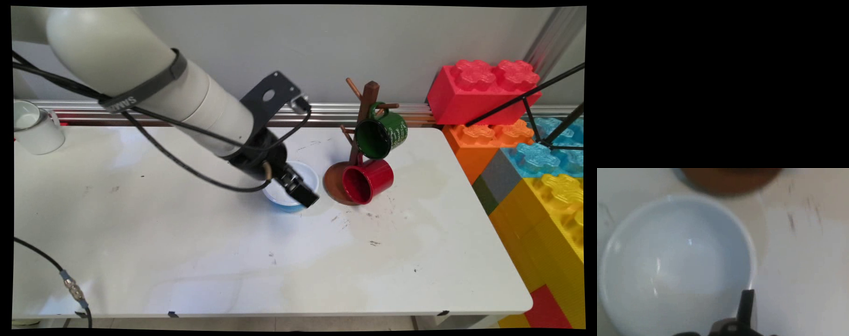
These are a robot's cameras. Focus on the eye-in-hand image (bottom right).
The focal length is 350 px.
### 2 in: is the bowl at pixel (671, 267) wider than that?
yes

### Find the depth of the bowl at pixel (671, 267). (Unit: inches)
Roughly 15 in.

